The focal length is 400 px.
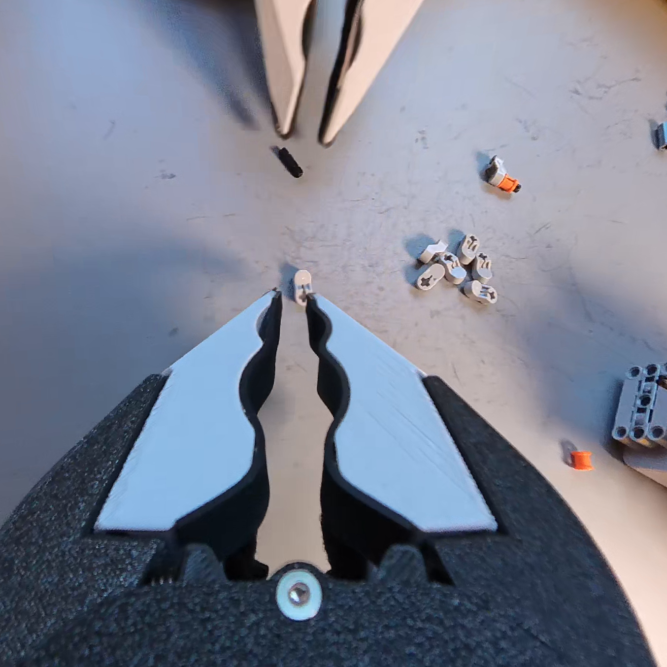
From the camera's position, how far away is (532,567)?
6.1cm

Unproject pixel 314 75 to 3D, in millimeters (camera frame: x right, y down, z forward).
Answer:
(-13, -135, 211)

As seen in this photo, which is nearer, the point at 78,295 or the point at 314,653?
the point at 314,653

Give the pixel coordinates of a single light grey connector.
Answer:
[302, 283]

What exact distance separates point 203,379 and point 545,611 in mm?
75

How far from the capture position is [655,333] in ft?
0.757

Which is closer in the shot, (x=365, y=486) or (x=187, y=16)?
(x=365, y=486)

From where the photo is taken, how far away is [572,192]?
0.240 metres

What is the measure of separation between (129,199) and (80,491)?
141 millimetres

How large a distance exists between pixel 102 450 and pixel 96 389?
87 mm

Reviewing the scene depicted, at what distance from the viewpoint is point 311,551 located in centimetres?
15.3

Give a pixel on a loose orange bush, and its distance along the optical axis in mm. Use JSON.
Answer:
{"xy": [581, 459], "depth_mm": 191}

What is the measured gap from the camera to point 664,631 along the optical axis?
188 millimetres

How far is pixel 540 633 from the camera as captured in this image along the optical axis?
2.10 inches

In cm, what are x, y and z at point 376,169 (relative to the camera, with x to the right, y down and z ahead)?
(1.9, -8.3, 20.7)

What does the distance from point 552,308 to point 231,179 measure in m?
0.173

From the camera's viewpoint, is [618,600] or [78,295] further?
[78,295]

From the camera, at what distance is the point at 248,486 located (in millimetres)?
68

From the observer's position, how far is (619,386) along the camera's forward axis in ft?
0.706
